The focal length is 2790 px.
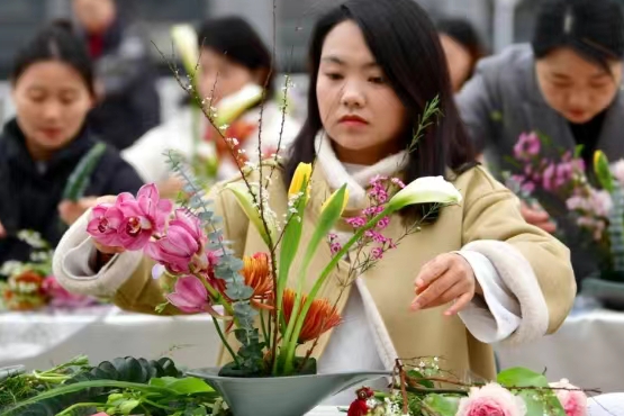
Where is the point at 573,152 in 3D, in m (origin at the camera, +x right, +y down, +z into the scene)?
(0.60, -0.13, 6.38)

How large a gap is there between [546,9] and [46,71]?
1.26 metres

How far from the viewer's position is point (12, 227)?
273 inches

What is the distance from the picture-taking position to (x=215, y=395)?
394 centimetres

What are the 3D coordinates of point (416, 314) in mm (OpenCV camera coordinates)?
(165, 168, 4400)

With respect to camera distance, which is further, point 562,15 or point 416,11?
point 562,15

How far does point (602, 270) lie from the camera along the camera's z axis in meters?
6.22

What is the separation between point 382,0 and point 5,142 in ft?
8.50

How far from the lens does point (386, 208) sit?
3717 millimetres

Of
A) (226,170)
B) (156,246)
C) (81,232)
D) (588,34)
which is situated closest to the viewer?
(156,246)

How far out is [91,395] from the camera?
12.4 feet

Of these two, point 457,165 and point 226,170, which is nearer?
point 457,165

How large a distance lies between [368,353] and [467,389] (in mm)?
693

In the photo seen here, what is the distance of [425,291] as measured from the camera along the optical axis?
3766mm

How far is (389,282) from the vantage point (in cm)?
443

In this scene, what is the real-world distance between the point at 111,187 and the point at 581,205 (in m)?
1.26

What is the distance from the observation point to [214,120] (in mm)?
3682

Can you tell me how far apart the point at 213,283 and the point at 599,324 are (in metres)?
2.31

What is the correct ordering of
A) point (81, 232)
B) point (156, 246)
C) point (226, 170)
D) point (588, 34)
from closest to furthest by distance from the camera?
point (156, 246)
point (81, 232)
point (588, 34)
point (226, 170)

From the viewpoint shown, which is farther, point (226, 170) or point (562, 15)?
point (226, 170)

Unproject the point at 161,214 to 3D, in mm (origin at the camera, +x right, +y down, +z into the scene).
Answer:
(-196, 8, 3622)

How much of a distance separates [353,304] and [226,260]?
0.89m

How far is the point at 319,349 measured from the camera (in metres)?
4.39
